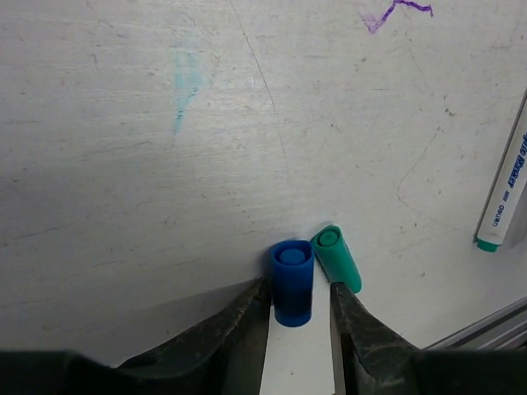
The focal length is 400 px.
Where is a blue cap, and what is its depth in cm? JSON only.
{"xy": [291, 256], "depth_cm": 14.3}
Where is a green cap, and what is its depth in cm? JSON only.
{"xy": [332, 252], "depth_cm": 14.8}
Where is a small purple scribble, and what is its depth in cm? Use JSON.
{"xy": [372, 23], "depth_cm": 11.9}
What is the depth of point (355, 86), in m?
0.128
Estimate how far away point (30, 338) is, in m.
0.112
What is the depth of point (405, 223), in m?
0.180
